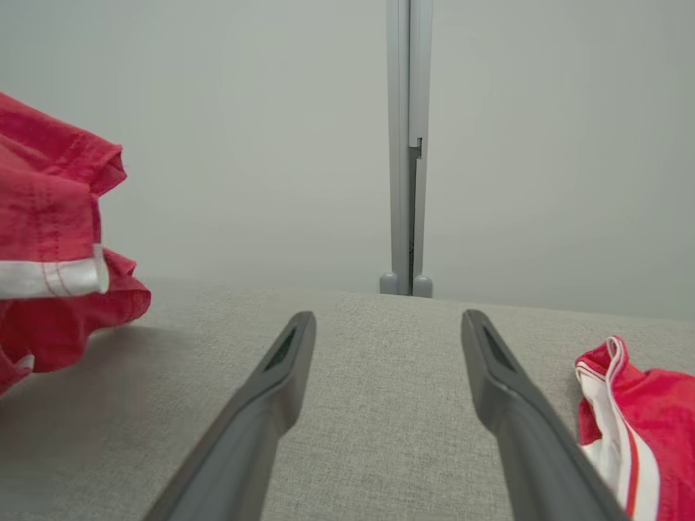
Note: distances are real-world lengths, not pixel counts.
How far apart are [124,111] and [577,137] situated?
0.905 meters

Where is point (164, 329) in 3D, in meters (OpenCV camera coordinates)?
(-0.172, 0.067, 0.360)

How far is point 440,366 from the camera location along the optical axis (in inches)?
10.81

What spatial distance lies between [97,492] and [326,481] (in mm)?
122

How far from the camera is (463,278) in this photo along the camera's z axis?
0.751 metres

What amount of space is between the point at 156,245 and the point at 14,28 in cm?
53.2

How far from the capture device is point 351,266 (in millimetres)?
816

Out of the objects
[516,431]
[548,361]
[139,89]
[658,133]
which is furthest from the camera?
[139,89]

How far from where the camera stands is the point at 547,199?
26.26 inches

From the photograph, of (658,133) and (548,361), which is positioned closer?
(548,361)

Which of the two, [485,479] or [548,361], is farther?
[548,361]

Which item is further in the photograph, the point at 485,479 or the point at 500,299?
the point at 500,299

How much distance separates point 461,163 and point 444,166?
0.033 metres

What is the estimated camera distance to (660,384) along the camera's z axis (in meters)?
0.206

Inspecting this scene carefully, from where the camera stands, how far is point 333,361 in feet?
0.955

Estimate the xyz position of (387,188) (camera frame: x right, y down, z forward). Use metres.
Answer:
(0.083, -0.144, 0.741)

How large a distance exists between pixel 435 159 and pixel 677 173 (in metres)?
0.431

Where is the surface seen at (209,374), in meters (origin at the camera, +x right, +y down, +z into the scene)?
(-0.106, 0.088, 0.287)

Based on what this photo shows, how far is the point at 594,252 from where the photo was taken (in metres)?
0.671

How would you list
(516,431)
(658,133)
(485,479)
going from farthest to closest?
(658,133), (485,479), (516,431)

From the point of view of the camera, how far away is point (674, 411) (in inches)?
7.14

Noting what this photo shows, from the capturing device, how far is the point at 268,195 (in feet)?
2.674

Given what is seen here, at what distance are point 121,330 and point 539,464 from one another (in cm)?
39.4
